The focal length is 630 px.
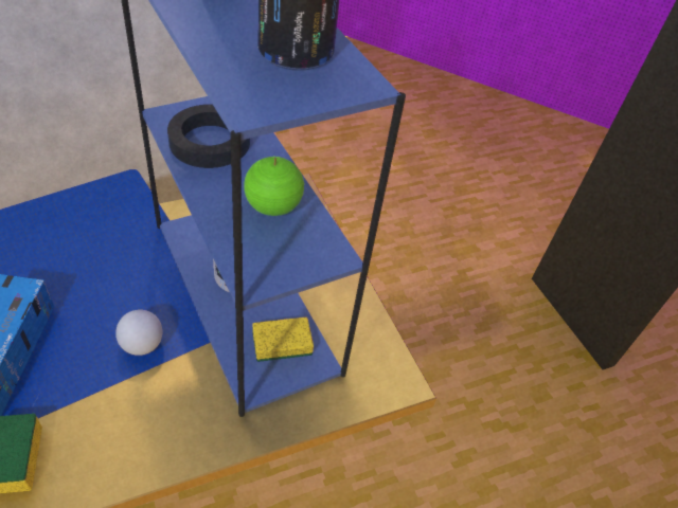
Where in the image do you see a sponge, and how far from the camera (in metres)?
(9, 454), 0.770 metres

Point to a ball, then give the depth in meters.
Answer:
(139, 332), 0.884 meters

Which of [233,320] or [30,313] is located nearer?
[30,313]

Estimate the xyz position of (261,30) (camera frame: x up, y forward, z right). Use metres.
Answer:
(0.207, 0.579, -0.072)

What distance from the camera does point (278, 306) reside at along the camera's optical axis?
1006 mm

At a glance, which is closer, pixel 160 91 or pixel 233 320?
pixel 233 320

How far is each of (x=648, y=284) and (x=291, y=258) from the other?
1431 millimetres

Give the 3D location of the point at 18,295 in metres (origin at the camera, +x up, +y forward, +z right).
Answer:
(-0.061, 0.895, -0.467)

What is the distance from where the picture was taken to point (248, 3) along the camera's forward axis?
670mm

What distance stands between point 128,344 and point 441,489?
1.18 meters

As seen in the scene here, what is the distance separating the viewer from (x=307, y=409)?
901mm

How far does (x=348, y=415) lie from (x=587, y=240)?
1385 mm

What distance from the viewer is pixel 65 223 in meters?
1.09

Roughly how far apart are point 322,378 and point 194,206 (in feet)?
1.05

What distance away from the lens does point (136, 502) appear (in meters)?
0.80

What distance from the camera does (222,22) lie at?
639 mm

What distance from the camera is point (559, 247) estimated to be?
2.15 metres

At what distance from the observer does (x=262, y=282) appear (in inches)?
28.60
